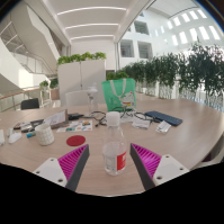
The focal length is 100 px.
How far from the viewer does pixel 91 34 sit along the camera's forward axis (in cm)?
541.0

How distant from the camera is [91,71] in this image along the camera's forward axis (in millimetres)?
2751

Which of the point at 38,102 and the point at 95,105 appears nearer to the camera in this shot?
the point at 95,105

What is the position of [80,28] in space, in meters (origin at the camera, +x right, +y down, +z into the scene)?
(-2.080, -5.525, 4.463)

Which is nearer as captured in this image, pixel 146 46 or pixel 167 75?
pixel 167 75

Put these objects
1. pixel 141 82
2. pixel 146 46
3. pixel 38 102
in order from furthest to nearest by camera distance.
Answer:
pixel 146 46
pixel 141 82
pixel 38 102

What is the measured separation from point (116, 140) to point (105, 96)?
1.968ft

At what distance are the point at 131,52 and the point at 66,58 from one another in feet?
17.117

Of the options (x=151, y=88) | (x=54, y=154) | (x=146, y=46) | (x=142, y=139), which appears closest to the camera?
(x=54, y=154)

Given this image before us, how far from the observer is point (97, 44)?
6.176 meters

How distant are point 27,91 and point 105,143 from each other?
486.9cm

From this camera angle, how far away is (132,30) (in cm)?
518.0

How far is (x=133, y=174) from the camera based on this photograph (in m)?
0.227

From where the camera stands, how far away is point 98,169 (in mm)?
250

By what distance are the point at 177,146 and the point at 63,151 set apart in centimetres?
43.9

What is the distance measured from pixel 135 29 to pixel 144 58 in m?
2.436

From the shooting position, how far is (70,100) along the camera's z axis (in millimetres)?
1111

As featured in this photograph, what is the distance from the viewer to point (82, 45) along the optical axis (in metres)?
6.089

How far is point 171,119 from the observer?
1.731 ft

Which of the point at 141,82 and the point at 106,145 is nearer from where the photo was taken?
the point at 106,145

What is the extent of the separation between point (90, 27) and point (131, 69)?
166.03 inches

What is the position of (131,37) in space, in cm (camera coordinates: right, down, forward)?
(143.8, -536.8, 552.5)

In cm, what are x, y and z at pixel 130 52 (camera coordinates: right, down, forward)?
(133.1, -428.9, 608.6)
